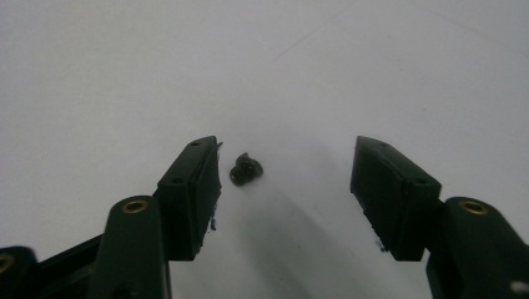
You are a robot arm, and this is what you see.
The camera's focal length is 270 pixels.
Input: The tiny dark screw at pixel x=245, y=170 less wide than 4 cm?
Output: yes
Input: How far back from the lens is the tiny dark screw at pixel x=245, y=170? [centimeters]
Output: 13.6 cm
